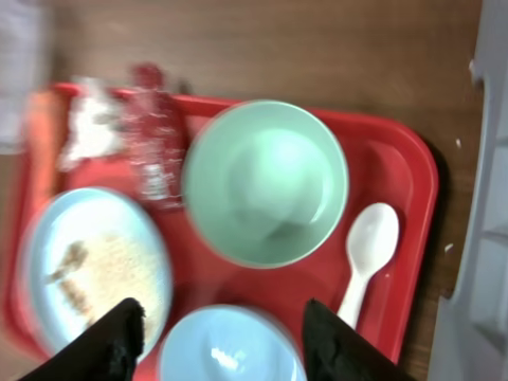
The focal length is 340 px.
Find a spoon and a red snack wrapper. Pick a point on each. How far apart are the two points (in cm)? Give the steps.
Spoon: pixel (374, 232), depth ≈ 26.2 cm
Red snack wrapper: pixel (152, 115), depth ≈ 30.7 cm
Difference in the image plane ≈ 20.4 cm
Depth difference = 30.7 - 26.2 = 4.5 cm
Straight-line distance = √(difference in the image plane² + depth difference²) = √(20.4² + 4.5²) = 20.9 cm
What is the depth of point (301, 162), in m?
0.287
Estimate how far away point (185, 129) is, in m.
0.326
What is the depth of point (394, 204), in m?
0.262
